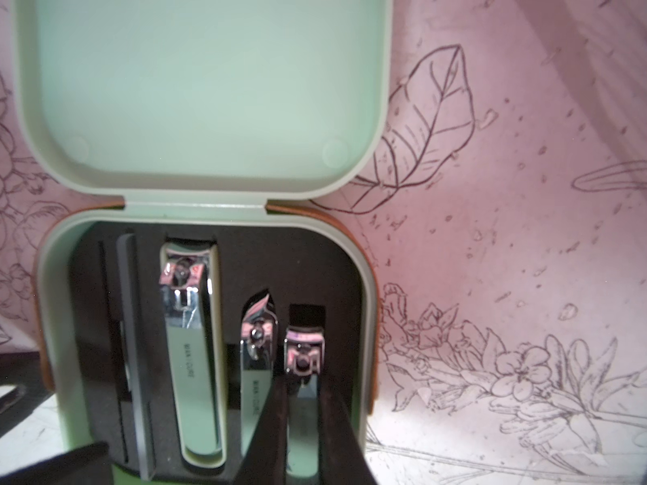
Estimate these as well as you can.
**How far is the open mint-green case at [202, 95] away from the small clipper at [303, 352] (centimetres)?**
8.3 cm

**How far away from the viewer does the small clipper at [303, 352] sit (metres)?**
0.090 m

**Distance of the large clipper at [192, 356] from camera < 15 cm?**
Yep

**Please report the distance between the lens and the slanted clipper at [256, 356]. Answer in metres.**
0.089 m

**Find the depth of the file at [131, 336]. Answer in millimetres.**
88 mm

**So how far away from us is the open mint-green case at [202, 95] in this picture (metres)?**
0.081 m

